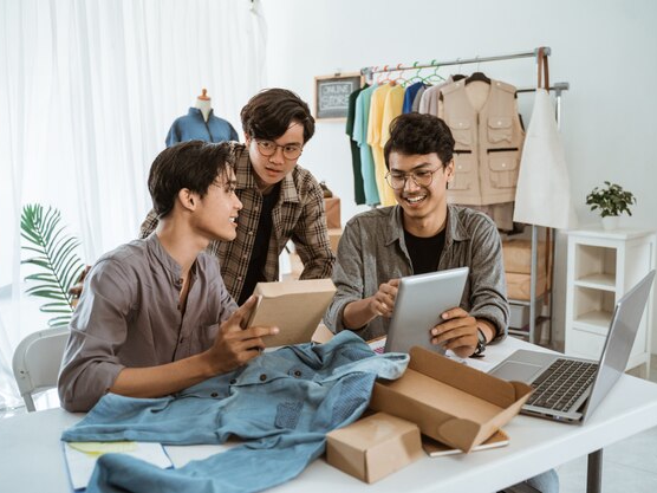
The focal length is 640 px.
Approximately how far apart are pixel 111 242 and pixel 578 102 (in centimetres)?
300

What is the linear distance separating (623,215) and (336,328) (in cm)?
267

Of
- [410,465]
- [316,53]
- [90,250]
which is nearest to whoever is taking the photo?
[410,465]

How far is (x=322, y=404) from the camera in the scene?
3.77ft

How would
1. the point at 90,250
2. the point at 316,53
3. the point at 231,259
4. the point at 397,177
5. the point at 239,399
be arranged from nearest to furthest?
the point at 239,399 < the point at 397,177 < the point at 231,259 < the point at 90,250 < the point at 316,53

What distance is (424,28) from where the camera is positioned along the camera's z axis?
4.64m

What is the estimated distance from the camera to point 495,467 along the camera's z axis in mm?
1050

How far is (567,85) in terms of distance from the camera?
12.4ft

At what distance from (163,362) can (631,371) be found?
296 centimetres

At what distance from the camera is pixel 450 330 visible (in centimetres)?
151

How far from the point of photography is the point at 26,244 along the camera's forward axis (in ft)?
11.4

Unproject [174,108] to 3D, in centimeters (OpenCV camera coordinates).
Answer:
(-104, -93, 434)

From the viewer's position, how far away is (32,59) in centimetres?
342

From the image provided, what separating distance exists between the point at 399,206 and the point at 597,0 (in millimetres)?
2591

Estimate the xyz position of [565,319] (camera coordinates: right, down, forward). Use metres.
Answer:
(1.45, 0.45, 3.92)

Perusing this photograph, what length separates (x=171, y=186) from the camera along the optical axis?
1.56 metres

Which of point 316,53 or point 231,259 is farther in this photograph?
point 316,53

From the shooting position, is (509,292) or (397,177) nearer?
(397,177)

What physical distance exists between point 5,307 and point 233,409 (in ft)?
8.75

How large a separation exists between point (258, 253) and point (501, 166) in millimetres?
1965

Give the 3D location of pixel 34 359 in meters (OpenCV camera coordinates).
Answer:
(-0.80, 0.31, 1.76)

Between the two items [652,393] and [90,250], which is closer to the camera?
[652,393]

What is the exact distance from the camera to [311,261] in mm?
2452
